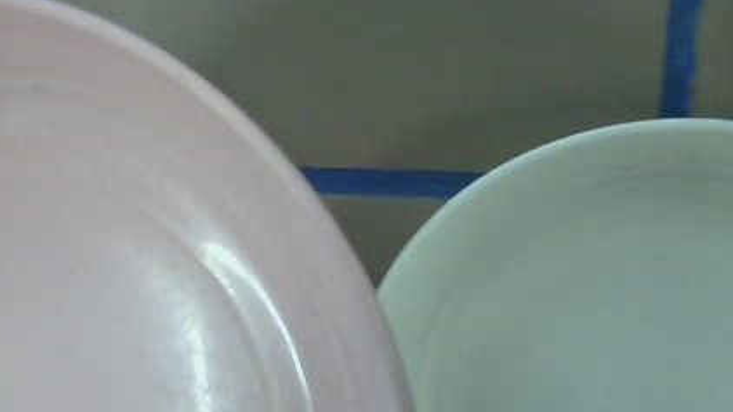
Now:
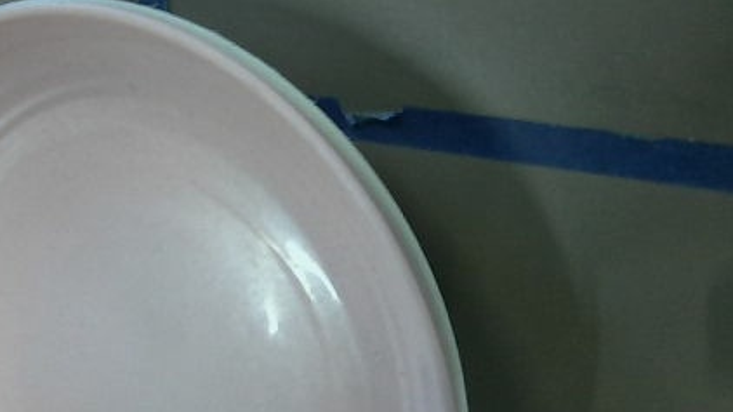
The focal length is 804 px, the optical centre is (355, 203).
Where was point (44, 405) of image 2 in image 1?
out of view
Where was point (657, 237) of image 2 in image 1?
out of view
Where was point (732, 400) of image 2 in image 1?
out of view
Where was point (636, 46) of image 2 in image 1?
out of view
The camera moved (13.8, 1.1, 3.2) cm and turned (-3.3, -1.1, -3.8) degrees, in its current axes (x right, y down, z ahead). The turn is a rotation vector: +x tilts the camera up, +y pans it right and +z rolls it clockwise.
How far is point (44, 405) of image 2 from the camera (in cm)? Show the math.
Same point in image 1: out of view, so can't triangulate
Depth ~ 25.9 cm
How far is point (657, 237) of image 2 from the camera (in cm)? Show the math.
Same point in image 1: out of view, so can't triangulate
Depth ~ 18.4 cm
